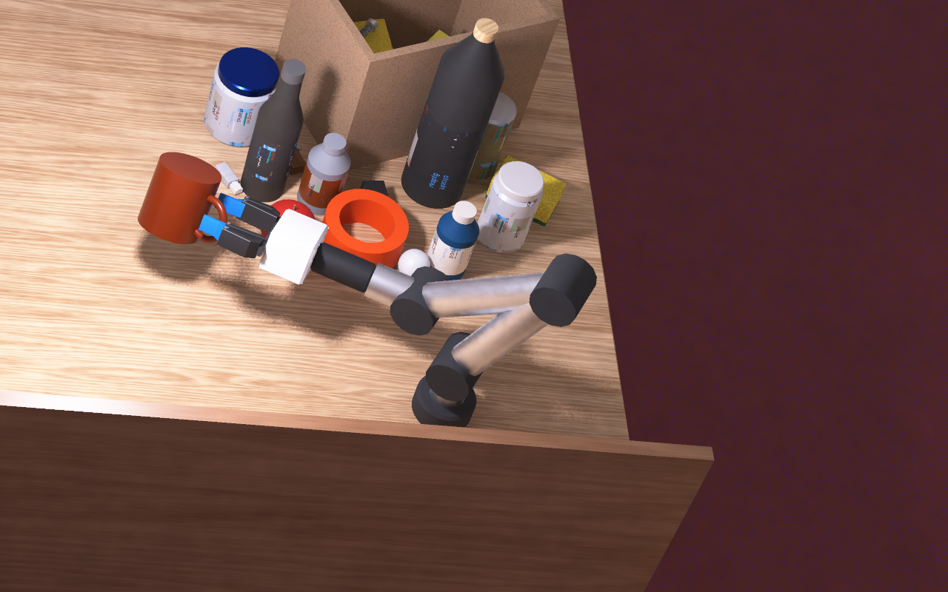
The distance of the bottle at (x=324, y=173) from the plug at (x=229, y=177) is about 0.14 metres.
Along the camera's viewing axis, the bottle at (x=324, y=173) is 3.39 metres out.
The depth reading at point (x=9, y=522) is 3.02 metres.
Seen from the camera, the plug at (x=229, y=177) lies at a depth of 3.43 metres.
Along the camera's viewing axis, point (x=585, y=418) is 3.34 metres out.
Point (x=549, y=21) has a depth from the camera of 3.48 metres.
